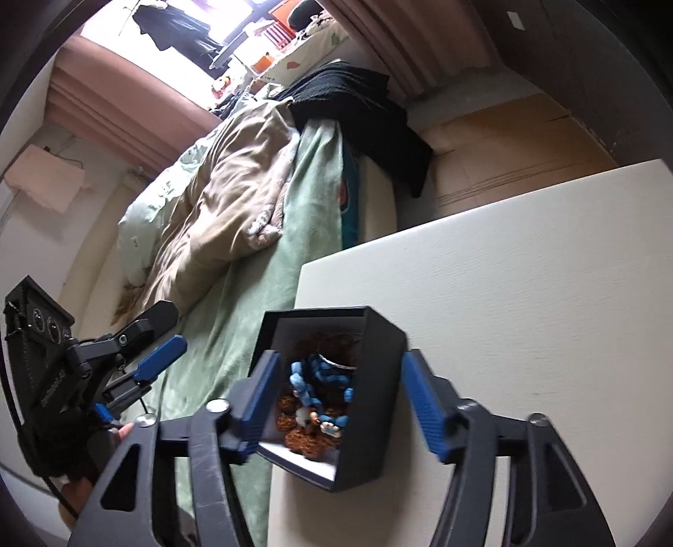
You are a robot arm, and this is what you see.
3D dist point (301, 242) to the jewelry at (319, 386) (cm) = 23.1
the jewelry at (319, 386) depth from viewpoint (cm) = 17.9
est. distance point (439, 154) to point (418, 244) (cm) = 87.0
